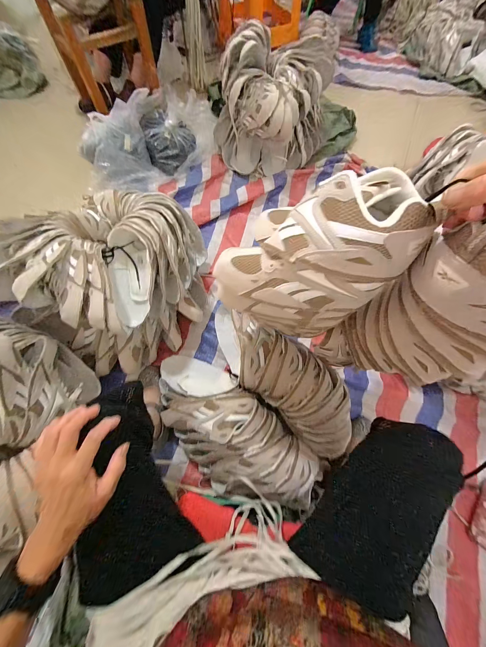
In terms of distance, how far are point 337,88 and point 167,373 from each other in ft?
5.774

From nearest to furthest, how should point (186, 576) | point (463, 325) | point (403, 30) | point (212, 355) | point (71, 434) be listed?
point (463, 325), point (71, 434), point (186, 576), point (212, 355), point (403, 30)

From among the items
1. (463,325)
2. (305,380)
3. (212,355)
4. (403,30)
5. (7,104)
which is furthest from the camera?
(403,30)

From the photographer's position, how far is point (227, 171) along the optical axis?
1.061m

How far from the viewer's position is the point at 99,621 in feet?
0.971

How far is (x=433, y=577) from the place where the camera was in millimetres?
577

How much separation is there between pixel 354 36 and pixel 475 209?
82.36 inches

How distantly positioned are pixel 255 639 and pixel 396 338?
34.0 centimetres

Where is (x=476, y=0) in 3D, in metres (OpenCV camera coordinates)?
(1.261, -1.749, 1.306)

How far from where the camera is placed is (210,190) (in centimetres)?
102.6

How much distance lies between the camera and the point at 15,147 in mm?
1219

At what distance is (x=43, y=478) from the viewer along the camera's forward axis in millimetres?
267

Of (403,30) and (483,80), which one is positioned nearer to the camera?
(483,80)

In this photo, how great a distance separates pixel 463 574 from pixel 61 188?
88.89 inches

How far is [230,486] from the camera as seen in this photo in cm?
57.6

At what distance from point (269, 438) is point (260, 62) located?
120.5cm

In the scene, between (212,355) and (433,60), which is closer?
(212,355)

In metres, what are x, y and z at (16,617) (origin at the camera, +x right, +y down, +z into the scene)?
(-0.213, 0.277, 0.227)

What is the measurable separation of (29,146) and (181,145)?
0.906 metres

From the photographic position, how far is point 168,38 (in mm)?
1180

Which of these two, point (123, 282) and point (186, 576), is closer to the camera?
point (186, 576)

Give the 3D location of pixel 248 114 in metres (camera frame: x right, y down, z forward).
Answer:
(0.019, -0.756, 0.871)

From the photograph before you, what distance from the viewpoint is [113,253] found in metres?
0.647
